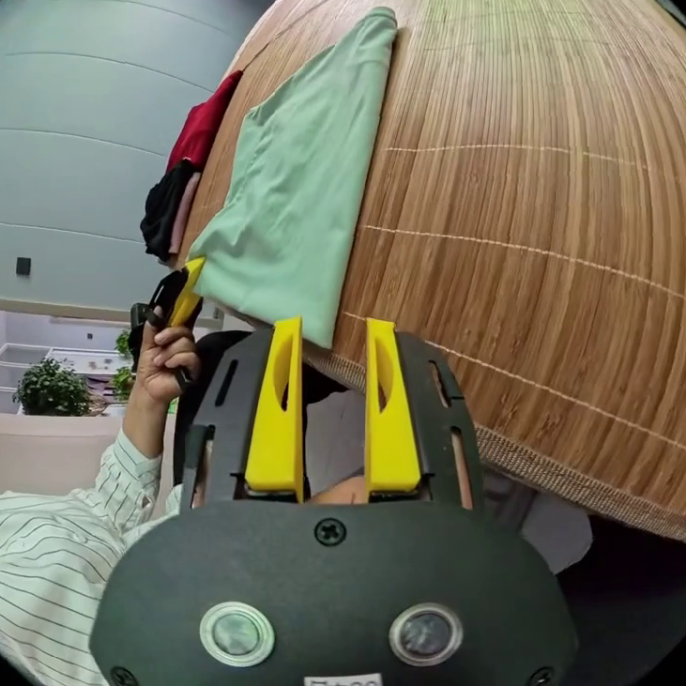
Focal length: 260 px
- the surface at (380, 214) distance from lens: 20.5 centimetres.
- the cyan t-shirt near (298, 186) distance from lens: 27.5 centimetres.
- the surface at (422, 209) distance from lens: 18.0 centimetres.
